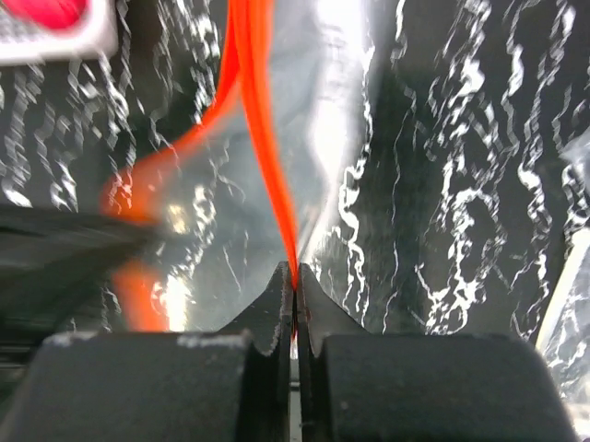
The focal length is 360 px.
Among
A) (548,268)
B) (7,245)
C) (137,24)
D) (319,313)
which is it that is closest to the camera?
(319,313)

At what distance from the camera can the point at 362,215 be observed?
42.9cm

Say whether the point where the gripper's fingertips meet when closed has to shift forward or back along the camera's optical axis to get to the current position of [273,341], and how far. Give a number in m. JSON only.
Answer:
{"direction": "back", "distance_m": 0.076}

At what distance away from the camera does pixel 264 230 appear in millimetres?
428

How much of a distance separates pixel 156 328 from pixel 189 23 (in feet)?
1.183

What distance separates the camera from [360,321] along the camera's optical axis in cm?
43.7

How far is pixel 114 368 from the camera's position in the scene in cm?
3.2

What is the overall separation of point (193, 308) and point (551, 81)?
0.505 meters

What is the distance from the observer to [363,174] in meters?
0.426

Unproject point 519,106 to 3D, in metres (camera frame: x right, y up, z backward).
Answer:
(0.262, 0.141, -0.423)

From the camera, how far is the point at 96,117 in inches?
16.38

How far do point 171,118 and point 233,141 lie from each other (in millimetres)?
76

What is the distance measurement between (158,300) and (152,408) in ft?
1.435

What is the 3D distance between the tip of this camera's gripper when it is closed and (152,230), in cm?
7.4

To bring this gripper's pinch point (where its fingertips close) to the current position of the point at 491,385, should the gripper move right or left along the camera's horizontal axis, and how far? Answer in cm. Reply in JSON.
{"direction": "right", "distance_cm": 1.9}

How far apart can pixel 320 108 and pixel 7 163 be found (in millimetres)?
371

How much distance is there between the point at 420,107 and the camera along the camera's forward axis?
16.60 inches

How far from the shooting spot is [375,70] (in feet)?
1.372

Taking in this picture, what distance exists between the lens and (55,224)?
0.477ft

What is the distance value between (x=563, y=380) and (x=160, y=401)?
561mm

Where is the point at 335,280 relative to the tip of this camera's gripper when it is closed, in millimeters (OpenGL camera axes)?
(45, -47, -284)

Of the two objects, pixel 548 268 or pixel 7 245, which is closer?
pixel 7 245

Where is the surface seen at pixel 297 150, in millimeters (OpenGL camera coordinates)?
(-2, 87, -423)

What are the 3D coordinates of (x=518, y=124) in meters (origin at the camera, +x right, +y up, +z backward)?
(0.261, 0.119, -0.425)

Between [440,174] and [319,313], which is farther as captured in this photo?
[440,174]

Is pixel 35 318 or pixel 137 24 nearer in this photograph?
pixel 35 318

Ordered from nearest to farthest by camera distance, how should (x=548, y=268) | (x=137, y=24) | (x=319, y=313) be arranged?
(x=319, y=313) < (x=137, y=24) < (x=548, y=268)
